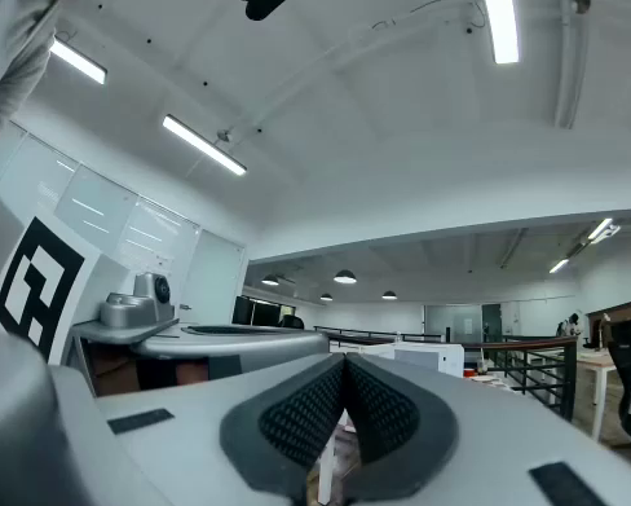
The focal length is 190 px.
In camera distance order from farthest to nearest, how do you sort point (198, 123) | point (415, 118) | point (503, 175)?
1. point (198, 123)
2. point (415, 118)
3. point (503, 175)

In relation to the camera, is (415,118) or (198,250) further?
(198,250)

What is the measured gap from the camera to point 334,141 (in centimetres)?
292.4

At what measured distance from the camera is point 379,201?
2.47 metres

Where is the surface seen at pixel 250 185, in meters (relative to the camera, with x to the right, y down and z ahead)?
(-1.410, -1.422, 4.063)

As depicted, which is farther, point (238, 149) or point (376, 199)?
point (238, 149)

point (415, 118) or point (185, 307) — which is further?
point (185, 307)

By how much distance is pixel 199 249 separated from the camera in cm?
326.5

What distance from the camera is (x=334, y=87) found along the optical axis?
209.6 centimetres

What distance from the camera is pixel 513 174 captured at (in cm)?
139.3

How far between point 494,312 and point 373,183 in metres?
5.68

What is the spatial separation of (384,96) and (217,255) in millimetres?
3653

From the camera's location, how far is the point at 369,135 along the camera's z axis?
2.66 m

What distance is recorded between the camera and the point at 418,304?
575.2 cm

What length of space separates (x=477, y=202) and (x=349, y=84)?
210.2 centimetres

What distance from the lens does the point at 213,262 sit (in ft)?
11.32

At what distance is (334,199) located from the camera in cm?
304.0

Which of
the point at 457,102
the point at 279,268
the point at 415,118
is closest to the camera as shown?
the point at 457,102

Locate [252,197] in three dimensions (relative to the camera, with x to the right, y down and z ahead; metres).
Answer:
(-1.343, -1.171, 4.082)

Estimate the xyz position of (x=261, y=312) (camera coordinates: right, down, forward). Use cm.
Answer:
(-60.1, 64.5, 209.6)

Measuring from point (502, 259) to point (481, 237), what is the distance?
4.241 feet

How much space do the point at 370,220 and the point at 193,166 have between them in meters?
3.27

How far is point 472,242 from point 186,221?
21.610ft
